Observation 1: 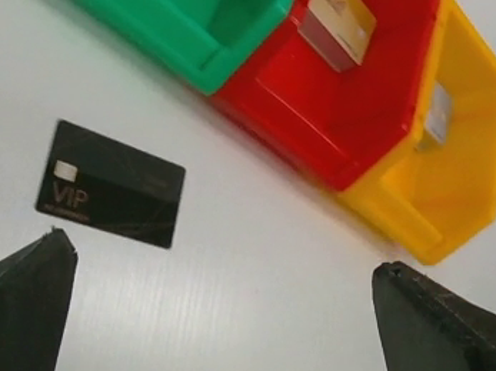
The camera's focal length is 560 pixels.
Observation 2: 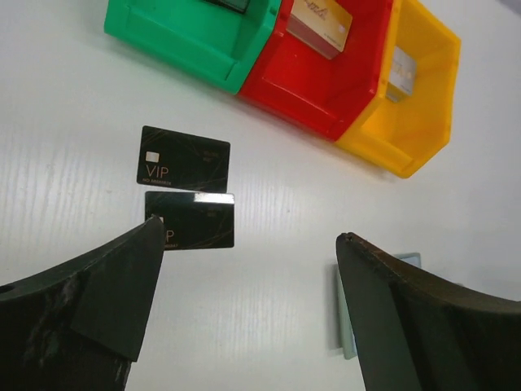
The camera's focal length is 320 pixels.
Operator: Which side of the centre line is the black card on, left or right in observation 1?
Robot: Left.
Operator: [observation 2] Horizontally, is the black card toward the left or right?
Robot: Left.
